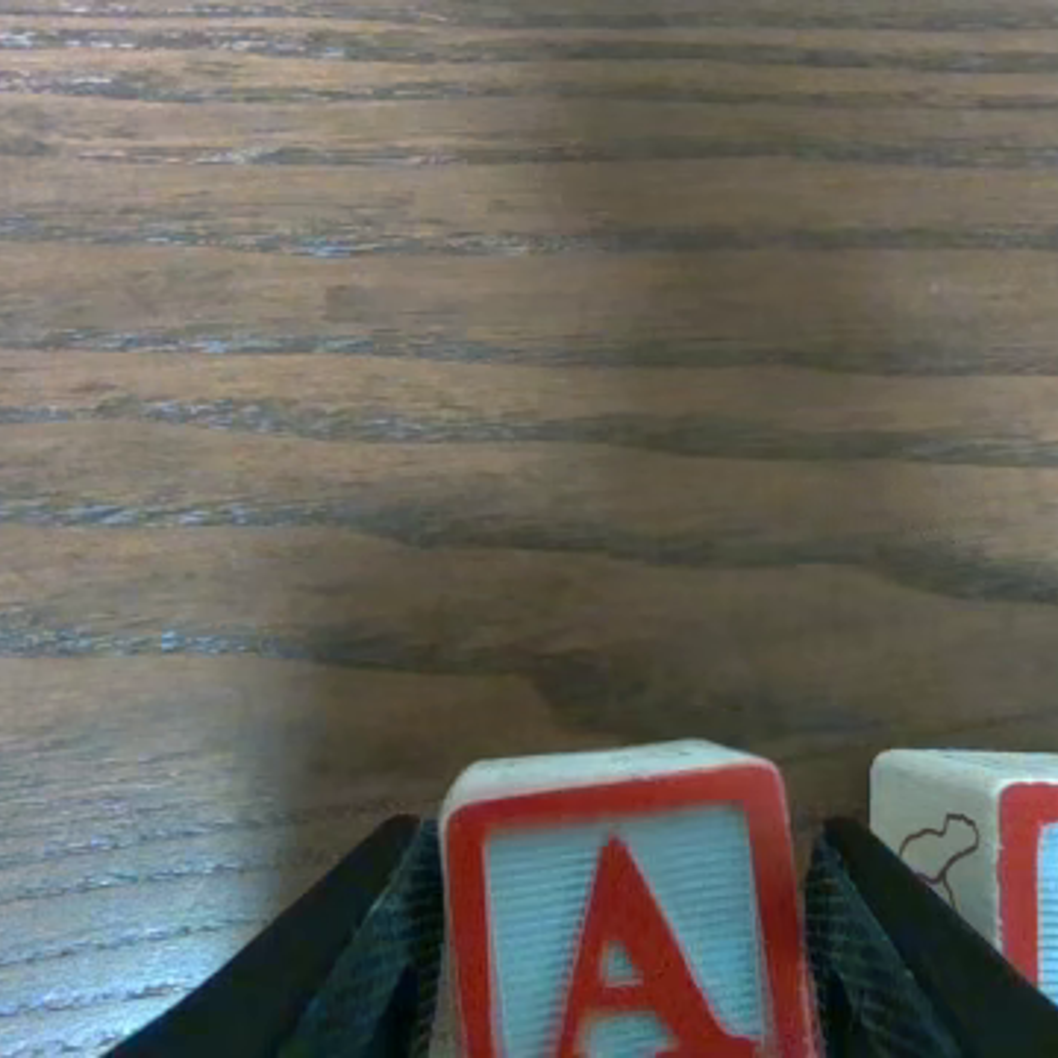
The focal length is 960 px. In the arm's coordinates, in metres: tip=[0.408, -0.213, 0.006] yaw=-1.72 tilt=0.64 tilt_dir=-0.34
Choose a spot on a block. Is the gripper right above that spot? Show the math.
Block: at (618, 850)
Spot straight below the gripper: (606, 869)
Offset right in the image ≈ -0.001 m
Offset up in the image ≈ 0.004 m
Image right, in the arm's axes = (cos(yaw), sin(yaw)) = (cos(-1.72), sin(-1.72)) = (-0.149, -0.989)
Image up, in the arm's axes = (-sin(yaw), cos(yaw)) = (0.989, -0.149)
Move = offset right × image right + offset up × image up = -0.001 × (-0.149, -0.989) + 0.004 × (0.989, -0.149) = (0.004, 0.000) m
Goal = tip + move = (0.408, -0.213) + (0.004, 0.000) = (0.412, -0.213) m
Length of the move = √(0.004² + 0.000²) = 0.004 m
Lined up (within 0.02 m)? 0.004 < 0.02, so yes
